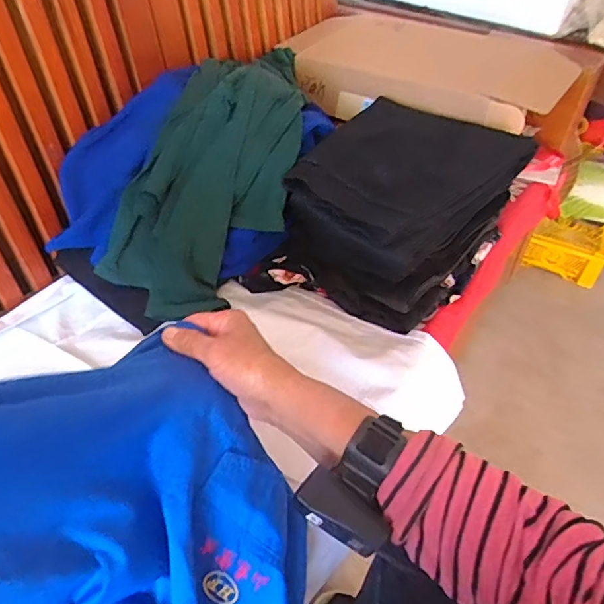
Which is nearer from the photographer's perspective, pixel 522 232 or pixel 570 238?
pixel 522 232

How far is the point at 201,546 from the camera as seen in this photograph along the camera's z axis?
0.416 m

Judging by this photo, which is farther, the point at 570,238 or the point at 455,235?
the point at 570,238

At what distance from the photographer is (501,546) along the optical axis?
0.346m

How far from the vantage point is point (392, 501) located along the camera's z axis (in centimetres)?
37.9

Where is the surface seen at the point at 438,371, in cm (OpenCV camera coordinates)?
(17.1, 8.8, 66.5)

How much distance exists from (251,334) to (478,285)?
42.5 centimetres

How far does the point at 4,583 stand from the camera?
316mm

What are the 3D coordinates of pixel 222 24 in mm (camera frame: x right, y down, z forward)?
(-131, -457, 871)

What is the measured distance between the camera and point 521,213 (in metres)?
0.932

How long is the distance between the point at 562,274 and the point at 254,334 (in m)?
1.146

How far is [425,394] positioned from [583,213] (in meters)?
0.997

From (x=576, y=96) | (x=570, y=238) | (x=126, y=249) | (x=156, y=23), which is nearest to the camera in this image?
(x=126, y=249)

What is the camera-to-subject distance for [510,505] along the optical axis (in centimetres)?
35.5

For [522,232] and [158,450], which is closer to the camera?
[158,450]

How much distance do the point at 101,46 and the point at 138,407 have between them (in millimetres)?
541

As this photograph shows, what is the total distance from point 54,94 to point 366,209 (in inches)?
16.68

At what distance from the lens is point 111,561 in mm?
363

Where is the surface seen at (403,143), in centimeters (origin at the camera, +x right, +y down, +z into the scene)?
(13.2, -20.6, 69.1)

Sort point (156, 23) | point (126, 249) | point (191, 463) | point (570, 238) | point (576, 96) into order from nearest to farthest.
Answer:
point (191, 463) → point (126, 249) → point (156, 23) → point (576, 96) → point (570, 238)

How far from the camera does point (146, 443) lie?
1.315 feet

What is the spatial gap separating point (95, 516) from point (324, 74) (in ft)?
2.616

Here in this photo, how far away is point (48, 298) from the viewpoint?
2.298 feet
